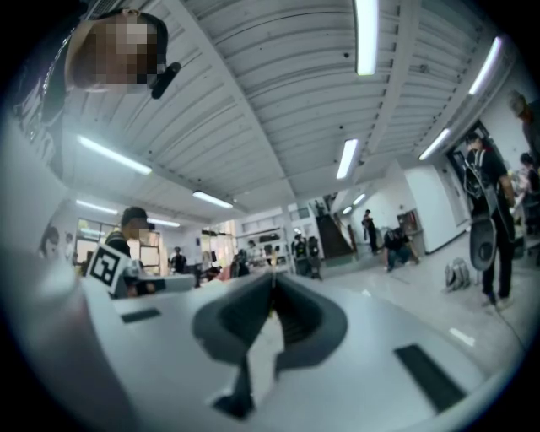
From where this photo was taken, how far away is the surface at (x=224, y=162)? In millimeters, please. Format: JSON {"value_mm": 2245}
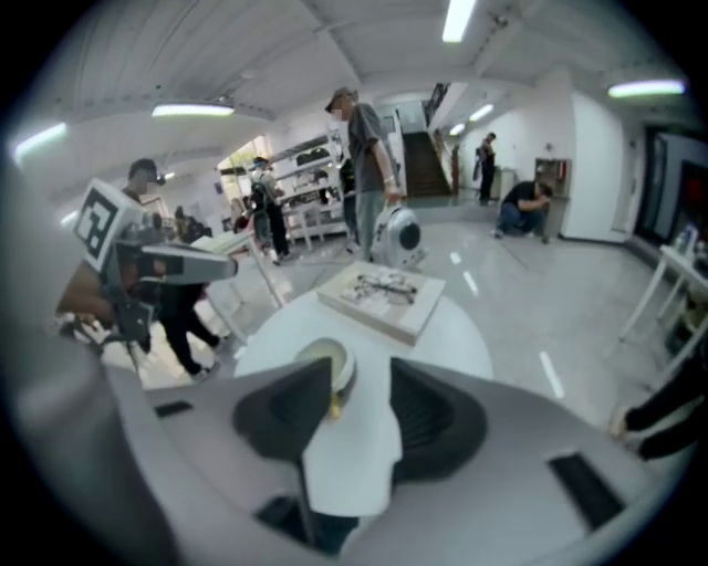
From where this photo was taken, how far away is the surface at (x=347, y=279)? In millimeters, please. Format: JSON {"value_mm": 439}
